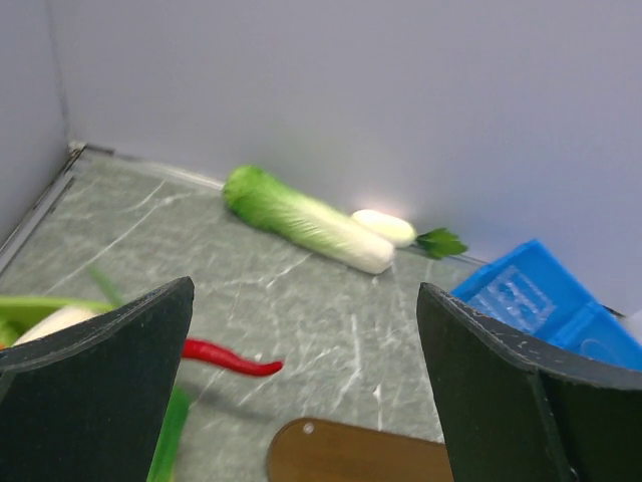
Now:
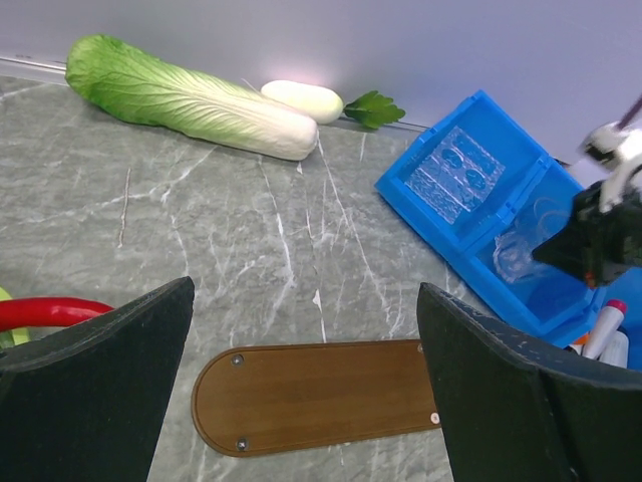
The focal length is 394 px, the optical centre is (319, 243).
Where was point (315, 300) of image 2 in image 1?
[375, 393]
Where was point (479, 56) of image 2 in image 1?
[535, 212]
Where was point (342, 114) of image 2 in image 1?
[414, 243]
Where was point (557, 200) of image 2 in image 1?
[607, 345]
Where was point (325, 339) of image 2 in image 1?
[380, 429]
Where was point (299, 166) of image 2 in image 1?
[374, 278]
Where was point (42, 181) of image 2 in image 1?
[187, 259]
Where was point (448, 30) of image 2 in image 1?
[509, 190]
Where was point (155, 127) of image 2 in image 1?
[270, 232]
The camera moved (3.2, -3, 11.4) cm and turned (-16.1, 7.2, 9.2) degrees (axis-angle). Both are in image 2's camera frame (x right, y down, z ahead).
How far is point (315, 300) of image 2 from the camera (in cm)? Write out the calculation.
Match in image 1: (375, 393)
Lens distortion: small
Without the rotation = (375, 393) rotated by (16.1, -7.2, -9.2) degrees = (336, 269)
Disparity in y = 269 − 300 = -31 px
Pixels from centre = 269 − 243 = 26 px
Depth = (focal length × move down − pixels from centre × move ahead) ÷ disparity = (394 × (-3) − 26 × 11.4) ÷ (-31) = (-1182 − 296.4) ÷ (-31) = -1478.4 ÷ (-31) = 47.7 cm
